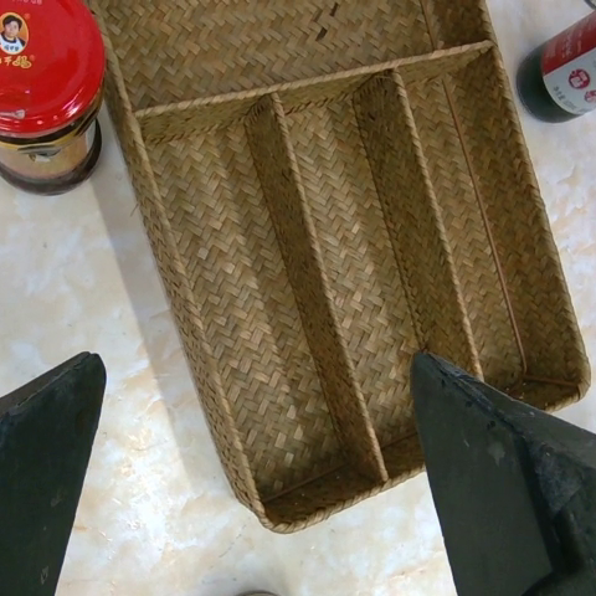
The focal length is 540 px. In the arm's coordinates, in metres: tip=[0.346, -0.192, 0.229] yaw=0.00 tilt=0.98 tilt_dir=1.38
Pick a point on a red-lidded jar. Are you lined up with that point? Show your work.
Red-lidded jar: at (10, 50)
Where the gripper would land if lowered straight down: (166, 353)
Error right in the picture: about -0.077 m
Error up in the picture: about 0.116 m
Picture right, in the arm's axes = (cos(yaw), sin(yaw)) = (cos(0.00), sin(0.00)) = (1.000, 0.000)
Picture up, in the arm's axes = (-sin(yaw), cos(yaw)) = (0.000, 1.000)
Move = error right * picture right + error up * picture up = -0.077 * (1.000, 0.000) + 0.116 * (0.000, 1.000) = (-0.077, 0.116) m
Target = tip + move = (0.346, -0.192) + (-0.077, 0.116) = (0.269, -0.076) m
Length of the move = sqrt((-0.077)^2 + 0.116^2) = 0.139 m
Lined up (within 0.02 m)? 0.139 >= 0.02, so no
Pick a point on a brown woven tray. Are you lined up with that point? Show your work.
Brown woven tray: at (317, 123)
Where the gripper would land if lowered straight down: (166, 353)
Error right in the picture: about 0.103 m
Error up in the picture: about 0.163 m
Picture right, in the arm's axes = (cos(yaw), sin(yaw)) = (cos(0.00), sin(0.00)) = (1.000, 0.000)
Picture up, in the arm's axes = (-sin(yaw), cos(yaw)) = (0.000, 1.000)
Move = error right * picture right + error up * picture up = 0.103 * (1.000, 0.000) + 0.163 * (0.000, 1.000) = (0.103, 0.163) m
Target = tip + move = (0.346, -0.192) + (0.103, 0.163) = (0.449, -0.029) m
Length of the move = sqrt(0.103^2 + 0.163^2) = 0.193 m
Lined up (within 0.02 m)? 0.193 >= 0.02, so no
